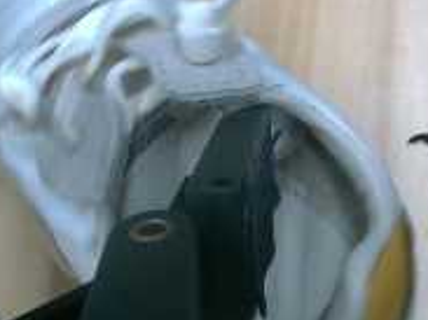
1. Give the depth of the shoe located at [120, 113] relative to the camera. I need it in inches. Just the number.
5.4
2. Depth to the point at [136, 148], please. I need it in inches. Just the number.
5.1
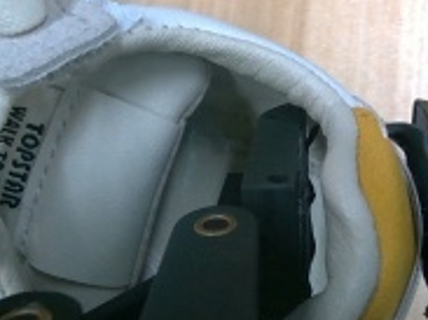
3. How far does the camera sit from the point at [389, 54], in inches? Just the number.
5.4
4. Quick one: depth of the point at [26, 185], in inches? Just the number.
4.3
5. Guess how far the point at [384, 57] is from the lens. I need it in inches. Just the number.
5.4
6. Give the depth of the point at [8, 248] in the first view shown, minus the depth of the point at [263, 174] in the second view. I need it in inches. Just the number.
3.5
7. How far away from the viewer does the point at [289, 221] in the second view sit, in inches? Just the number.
3.1
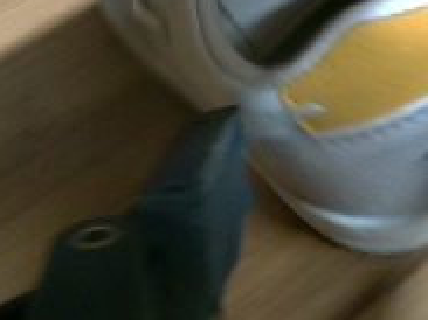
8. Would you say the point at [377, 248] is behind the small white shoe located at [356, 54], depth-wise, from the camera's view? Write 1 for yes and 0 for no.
1
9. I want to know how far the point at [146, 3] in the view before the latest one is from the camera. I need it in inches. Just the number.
6.0
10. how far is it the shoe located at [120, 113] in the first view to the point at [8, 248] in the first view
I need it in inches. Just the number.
2.6
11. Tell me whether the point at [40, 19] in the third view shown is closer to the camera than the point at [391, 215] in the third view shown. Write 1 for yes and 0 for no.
0
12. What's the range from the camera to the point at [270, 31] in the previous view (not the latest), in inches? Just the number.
5.7
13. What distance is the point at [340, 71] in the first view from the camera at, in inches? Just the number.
6.5
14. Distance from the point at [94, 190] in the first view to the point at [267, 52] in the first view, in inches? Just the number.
3.0
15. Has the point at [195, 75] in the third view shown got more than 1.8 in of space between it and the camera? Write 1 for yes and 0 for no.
1
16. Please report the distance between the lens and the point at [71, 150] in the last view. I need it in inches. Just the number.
7.3
